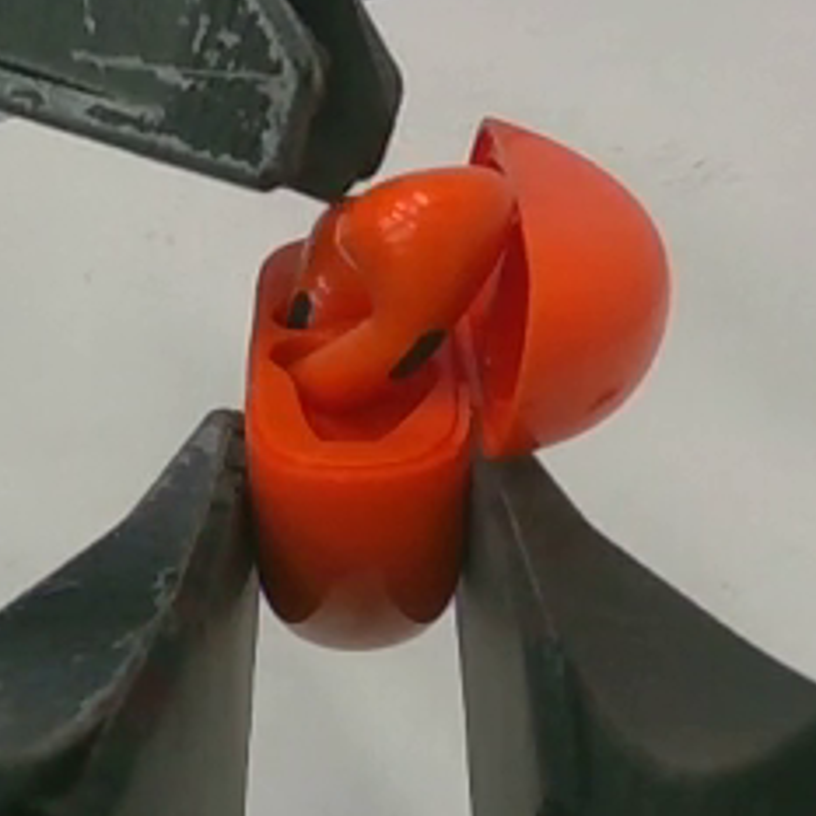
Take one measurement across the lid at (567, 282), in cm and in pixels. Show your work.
Physical size ≈ 2.7 cm
Edges: (564, 441), (570, 153)
Size in pixels = sqrt((570 - 564)^2 + (441 - 153)^2) = 288 px
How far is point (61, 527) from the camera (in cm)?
46.1
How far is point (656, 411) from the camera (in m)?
0.473
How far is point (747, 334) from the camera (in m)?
0.501
